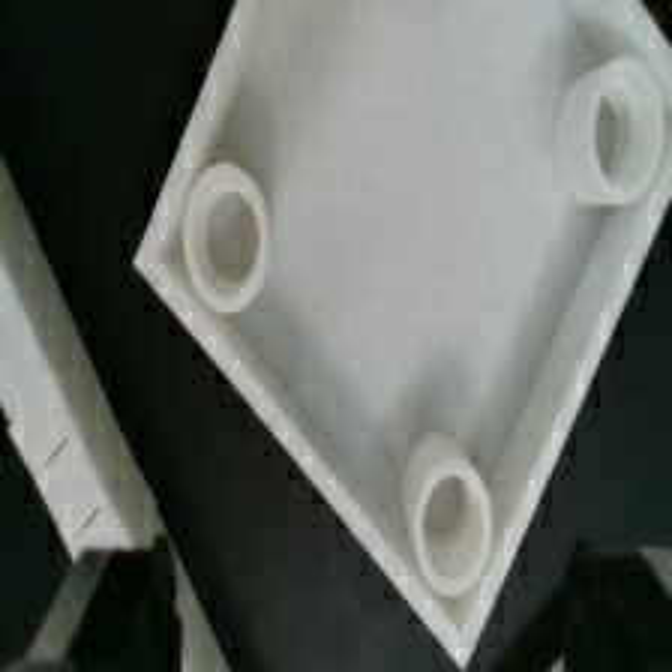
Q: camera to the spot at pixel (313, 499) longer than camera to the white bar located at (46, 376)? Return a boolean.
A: true
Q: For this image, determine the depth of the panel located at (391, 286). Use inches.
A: 8.6 in
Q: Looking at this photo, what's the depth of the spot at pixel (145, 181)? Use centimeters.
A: 20.8 cm
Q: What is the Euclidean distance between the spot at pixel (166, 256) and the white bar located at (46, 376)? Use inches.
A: 2.1 in
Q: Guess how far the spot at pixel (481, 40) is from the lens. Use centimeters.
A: 21.2 cm
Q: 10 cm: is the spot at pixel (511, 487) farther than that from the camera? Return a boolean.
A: true
